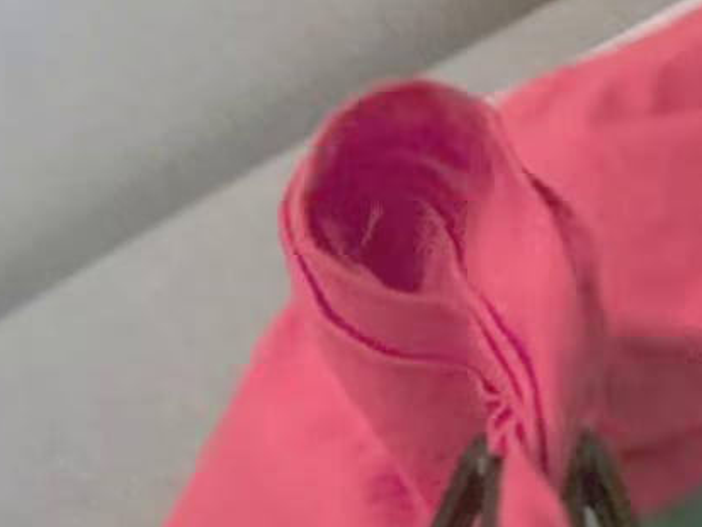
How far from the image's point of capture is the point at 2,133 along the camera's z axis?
1.990 ft

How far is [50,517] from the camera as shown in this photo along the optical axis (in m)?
0.266

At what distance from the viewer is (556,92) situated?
0.772 ft

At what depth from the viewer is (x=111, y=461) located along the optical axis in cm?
27.2

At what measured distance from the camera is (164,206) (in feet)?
1.740

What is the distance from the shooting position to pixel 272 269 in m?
0.309

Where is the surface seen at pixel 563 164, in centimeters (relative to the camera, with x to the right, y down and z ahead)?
(5.1, -2.5, 20.4)

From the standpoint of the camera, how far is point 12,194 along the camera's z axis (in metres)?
0.560

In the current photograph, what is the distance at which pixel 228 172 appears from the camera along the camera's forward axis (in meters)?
0.527

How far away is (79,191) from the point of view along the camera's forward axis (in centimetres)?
54.2

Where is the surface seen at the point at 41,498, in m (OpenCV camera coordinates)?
(-0.096, 0.074, 0.276)
